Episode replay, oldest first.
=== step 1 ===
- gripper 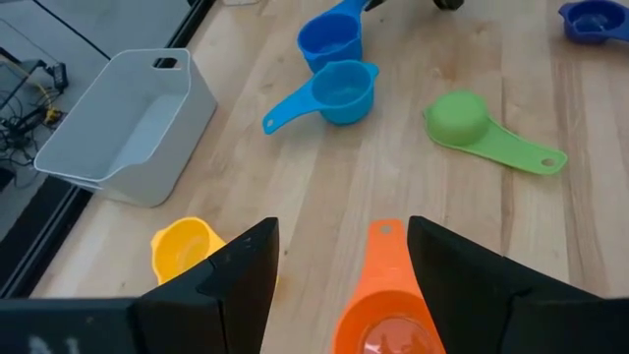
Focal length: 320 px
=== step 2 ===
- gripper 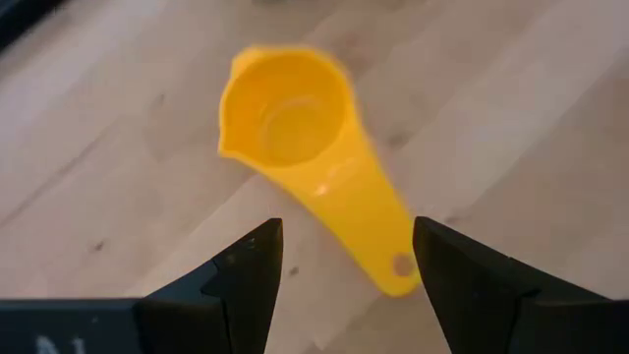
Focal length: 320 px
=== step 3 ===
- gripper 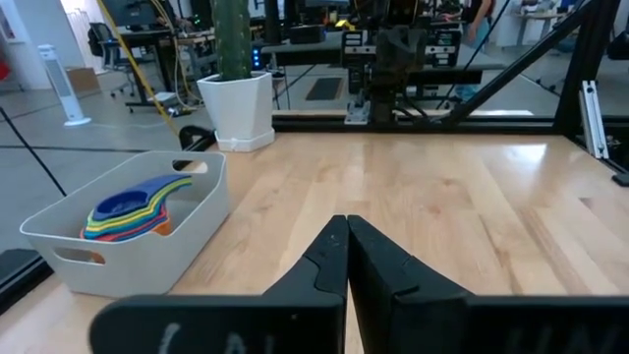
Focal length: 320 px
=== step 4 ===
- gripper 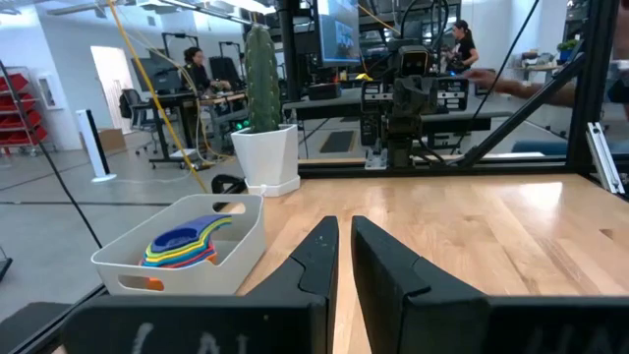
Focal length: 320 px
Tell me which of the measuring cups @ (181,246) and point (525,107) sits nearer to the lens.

The measuring cups @ (181,246)

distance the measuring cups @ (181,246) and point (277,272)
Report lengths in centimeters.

Approximately 32.6 cm

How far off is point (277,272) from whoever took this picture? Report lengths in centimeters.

Approximately 6.8 cm

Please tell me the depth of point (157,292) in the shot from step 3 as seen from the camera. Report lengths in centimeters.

Approximately 31.1 cm

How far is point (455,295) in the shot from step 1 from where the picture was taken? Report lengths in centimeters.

Approximately 7.9 cm

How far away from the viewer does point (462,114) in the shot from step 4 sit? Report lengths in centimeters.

Approximately 103.8 cm

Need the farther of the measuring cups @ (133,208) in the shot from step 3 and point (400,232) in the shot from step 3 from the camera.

Point (400,232) in the shot from step 3

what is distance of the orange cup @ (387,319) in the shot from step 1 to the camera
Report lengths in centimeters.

Approximately 25.1 cm

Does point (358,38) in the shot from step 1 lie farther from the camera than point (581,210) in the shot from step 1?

Yes

